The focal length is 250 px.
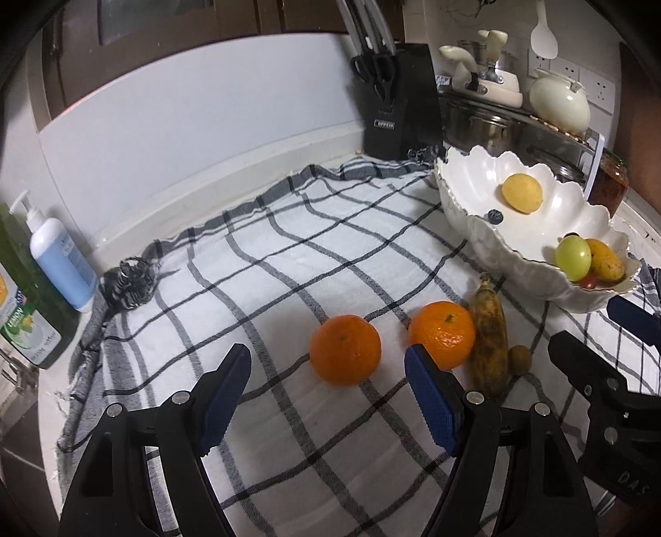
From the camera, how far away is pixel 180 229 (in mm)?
310

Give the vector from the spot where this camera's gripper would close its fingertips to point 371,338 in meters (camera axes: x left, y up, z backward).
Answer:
(-0.027, -0.001, -0.020)

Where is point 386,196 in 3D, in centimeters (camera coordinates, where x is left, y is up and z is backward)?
(-7.7, 11.1, -31.8)

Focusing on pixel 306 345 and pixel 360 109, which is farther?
pixel 360 109

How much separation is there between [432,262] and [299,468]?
0.207 meters

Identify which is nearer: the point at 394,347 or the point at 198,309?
the point at 394,347

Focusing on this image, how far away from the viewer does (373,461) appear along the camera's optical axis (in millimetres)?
123

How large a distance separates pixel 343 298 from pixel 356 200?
161 millimetres

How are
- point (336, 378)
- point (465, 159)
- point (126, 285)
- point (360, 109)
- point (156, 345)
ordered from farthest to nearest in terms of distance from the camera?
point (360, 109) > point (465, 159) > point (126, 285) > point (156, 345) > point (336, 378)

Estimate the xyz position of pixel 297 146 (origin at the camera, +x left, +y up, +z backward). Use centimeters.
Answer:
(5.0, 22.2, -37.9)

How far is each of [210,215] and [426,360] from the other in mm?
332

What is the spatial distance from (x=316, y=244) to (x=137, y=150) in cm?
27.7

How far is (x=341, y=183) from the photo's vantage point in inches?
13.95

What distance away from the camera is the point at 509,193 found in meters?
0.265

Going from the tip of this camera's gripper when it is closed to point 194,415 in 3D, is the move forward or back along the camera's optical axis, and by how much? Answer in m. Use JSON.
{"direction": "back", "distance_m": 0.067}

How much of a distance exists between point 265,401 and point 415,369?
0.349ft

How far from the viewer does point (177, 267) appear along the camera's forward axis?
0.253 metres

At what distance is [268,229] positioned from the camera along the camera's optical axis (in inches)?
11.32

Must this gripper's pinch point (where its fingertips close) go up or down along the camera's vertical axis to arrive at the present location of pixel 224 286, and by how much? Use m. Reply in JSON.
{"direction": "up", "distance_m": 0.029}

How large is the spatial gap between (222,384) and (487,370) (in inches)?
5.94

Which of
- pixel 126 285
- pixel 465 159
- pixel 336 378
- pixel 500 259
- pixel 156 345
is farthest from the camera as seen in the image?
pixel 465 159

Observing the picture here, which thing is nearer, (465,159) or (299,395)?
(299,395)

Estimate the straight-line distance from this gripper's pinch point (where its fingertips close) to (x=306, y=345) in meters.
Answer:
0.057

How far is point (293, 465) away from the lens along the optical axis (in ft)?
0.409

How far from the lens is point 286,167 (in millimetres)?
385

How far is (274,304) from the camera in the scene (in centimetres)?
21.4

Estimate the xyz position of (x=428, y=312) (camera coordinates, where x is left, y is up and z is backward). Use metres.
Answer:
(-0.065, -0.021, -0.155)
